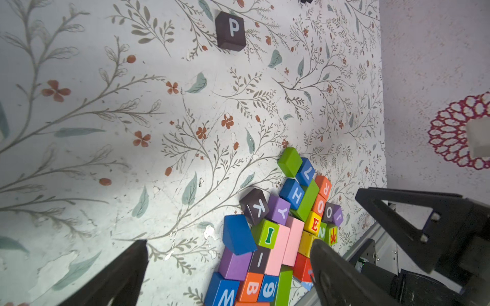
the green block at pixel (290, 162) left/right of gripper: Right.
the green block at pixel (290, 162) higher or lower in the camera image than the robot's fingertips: Higher.
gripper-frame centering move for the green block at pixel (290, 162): 77 mm right and 36 mm down.
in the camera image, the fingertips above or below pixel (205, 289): Above.
